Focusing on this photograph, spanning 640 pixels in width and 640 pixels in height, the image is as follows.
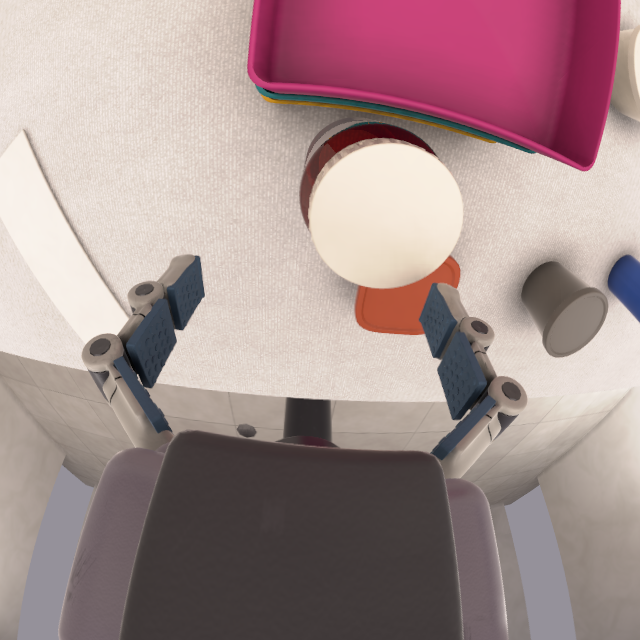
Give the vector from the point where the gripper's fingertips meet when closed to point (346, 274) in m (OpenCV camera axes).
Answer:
(0.015, -0.006, 0.006)

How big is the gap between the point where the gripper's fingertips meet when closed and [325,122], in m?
0.164

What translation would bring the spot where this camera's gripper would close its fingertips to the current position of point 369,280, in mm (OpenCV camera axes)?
(26, -4, 8)

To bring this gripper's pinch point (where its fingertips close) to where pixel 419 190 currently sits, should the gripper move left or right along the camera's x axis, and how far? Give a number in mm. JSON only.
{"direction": "right", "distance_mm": 45}

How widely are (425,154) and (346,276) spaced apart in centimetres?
6.7

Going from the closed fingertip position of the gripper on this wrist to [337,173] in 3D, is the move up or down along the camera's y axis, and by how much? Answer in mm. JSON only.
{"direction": "up", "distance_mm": 44}

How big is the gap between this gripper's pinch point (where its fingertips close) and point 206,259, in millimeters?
198

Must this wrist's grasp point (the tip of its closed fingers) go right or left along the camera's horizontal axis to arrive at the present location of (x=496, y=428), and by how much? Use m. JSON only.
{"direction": "right", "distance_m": 0.058}

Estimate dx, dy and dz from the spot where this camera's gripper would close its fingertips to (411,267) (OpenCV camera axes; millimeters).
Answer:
(47, -10, 3)

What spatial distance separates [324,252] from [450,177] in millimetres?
66

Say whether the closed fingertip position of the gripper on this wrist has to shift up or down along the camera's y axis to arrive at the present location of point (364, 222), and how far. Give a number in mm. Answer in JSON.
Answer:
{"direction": "up", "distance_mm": 27}

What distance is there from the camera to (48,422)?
6.980 feet

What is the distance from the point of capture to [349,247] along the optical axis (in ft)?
0.447

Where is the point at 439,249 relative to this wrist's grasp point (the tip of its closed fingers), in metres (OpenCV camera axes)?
(0.059, -0.018, -0.003)

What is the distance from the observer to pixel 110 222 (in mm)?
260

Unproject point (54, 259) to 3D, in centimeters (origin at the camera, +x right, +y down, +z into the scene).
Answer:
(-32.9, -7.5, 27.5)

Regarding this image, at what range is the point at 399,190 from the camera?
0.119m

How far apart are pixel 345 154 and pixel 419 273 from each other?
67 mm

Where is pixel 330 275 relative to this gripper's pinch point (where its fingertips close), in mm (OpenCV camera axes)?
(13, -30, 170)

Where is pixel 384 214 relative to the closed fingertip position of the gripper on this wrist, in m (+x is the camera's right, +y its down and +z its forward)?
(0.030, -0.030, -0.013)
